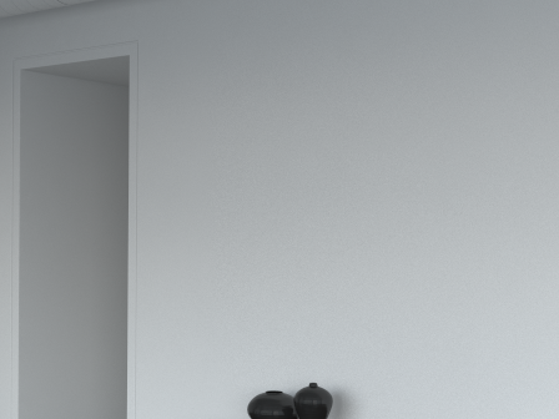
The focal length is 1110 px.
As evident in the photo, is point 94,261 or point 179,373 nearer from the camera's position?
point 179,373

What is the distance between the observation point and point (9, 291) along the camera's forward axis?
21.5ft

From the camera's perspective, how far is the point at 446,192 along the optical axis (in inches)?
185

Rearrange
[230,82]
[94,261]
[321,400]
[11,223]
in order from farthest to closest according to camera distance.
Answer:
[94,261], [11,223], [230,82], [321,400]

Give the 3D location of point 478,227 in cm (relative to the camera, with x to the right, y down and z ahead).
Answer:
(81, 7, 459)

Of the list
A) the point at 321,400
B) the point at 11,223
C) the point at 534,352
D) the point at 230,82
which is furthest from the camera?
the point at 11,223

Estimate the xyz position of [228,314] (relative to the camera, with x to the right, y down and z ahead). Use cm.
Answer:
(-25, 52, 545)

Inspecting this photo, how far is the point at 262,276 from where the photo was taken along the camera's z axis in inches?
209

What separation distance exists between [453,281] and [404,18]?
1151 millimetres

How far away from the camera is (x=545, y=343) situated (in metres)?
4.40

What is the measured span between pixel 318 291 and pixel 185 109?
1235 millimetres

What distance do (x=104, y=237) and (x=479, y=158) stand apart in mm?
3143

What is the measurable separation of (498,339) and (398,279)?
0.52 meters

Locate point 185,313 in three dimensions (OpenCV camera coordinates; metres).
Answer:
(-0.48, 0.53, 5.63)

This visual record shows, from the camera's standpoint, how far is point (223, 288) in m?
5.47

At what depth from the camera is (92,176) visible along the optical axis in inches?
274

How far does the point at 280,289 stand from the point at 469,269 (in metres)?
1.01

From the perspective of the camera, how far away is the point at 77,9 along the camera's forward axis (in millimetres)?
6176

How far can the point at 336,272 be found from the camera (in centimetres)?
504

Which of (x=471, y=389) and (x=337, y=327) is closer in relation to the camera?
(x=471, y=389)

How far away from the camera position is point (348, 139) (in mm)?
5004

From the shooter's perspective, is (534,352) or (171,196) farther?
(171,196)

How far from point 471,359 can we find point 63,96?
3.30 meters
